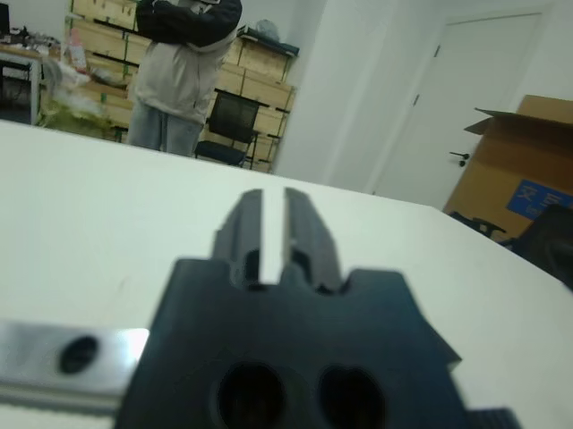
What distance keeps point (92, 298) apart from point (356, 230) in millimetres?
397

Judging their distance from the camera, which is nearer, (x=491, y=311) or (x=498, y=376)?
(x=498, y=376)

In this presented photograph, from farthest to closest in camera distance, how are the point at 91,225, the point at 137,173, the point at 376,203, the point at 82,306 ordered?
1. the point at 376,203
2. the point at 137,173
3. the point at 91,225
4. the point at 82,306

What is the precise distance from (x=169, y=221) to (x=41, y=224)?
0.12 metres

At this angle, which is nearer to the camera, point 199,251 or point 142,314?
point 142,314

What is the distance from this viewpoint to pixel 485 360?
10.06 inches

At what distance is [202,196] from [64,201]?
6.95 inches

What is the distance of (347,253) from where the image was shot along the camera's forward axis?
0.38 metres

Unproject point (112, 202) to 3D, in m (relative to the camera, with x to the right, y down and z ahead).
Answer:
(-0.203, -0.018, 0.333)

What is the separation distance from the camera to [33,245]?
0.765 ft

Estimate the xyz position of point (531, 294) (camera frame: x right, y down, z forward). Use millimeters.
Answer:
(434, 132, 432)

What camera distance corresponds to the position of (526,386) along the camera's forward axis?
0.777 feet

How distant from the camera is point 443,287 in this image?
0.37 meters

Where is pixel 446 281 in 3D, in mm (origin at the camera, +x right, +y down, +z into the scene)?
(253, 96, 385)

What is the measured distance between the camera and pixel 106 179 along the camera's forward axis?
0.39 metres

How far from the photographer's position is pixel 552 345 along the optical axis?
309 millimetres

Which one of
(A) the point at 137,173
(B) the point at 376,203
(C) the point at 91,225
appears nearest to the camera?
(C) the point at 91,225

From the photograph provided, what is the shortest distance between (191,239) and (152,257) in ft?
0.18

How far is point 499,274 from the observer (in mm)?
468

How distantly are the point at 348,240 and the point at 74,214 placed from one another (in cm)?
36.6

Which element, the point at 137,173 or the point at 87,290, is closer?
the point at 87,290

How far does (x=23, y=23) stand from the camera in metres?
2.56

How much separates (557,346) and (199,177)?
0.57m
